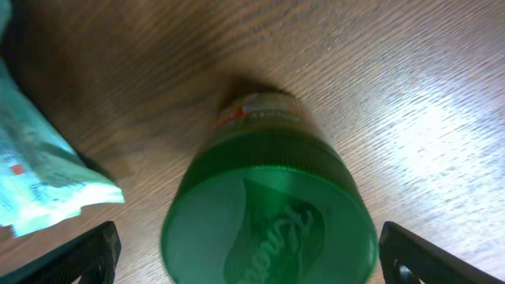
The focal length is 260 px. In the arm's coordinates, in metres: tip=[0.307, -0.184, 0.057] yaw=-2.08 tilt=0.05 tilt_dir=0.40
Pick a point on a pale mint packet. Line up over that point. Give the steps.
Pale mint packet: at (50, 185)
Going straight down, the gripper lands at: (249, 235)
Offset right in the picture ≈ -0.109 m
Offset up in the picture ≈ -0.006 m, ignoring height (the point only appears above the landing spot because of the viewpoint)
Picture right, in the arm's axes = (cos(yaw), sin(yaw)) = (cos(-2.08), sin(-2.08)) = (-0.487, -0.873)
Picture up, in the arm's axes = (-sin(yaw), cos(yaw)) = (0.873, -0.487)
Move = offset right · picture right + offset up · picture up = -0.109 · (-0.487, -0.873) + (-0.006) · (0.873, -0.487) = (0.048, 0.098) m
Goal = tip + move = (0.307, -0.184) + (0.048, 0.098) = (0.355, -0.086) m
Length of the move = √(0.048² + 0.098²) = 0.109 m
Lined up already (within 0.02 m)? 0.109 ≥ 0.02, so no
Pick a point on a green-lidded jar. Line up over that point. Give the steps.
Green-lidded jar: at (269, 225)
Going straight down, the gripper lands at: (249, 235)
Offset right in the picture ≈ 0.006 m
Offset up in the picture ≈ 0.020 m
Picture right, in the arm's axes = (cos(yaw), sin(yaw)) = (cos(-2.08), sin(-2.08)) = (-0.487, -0.873)
Picture up, in the arm's axes = (-sin(yaw), cos(yaw)) = (0.873, -0.487)
Move = offset right · picture right + offset up · picture up = 0.006 · (-0.487, -0.873) + 0.020 · (0.873, -0.487) = (0.015, -0.015) m
Goal = tip + move = (0.307, -0.184) + (0.015, -0.015) = (0.322, -0.199) m
Length of the move = √(0.015² + (-0.015)²) = 0.021 m
Lined up already (within 0.02 m)? 0.021 ≥ 0.02, so no
